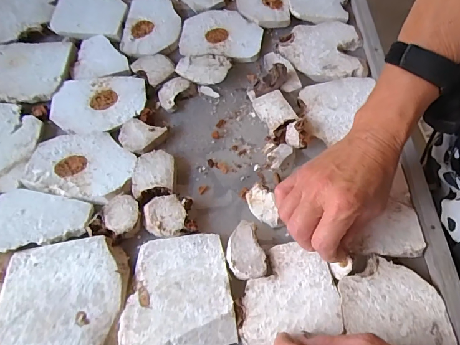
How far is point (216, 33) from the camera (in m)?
0.50
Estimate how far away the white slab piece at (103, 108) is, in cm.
44.0
